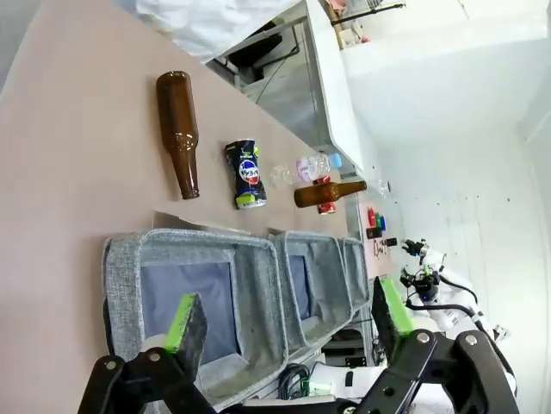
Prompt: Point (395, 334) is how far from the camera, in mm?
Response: 104 millimeters.

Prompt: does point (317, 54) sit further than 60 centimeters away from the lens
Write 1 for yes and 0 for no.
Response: 1

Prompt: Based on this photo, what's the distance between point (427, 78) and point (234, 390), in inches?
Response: 102.2 inches.

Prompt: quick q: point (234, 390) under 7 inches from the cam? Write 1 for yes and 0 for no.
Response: 0

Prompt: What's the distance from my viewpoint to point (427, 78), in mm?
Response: 2194 millimeters.

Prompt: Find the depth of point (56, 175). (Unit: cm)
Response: 28.5 centimeters.

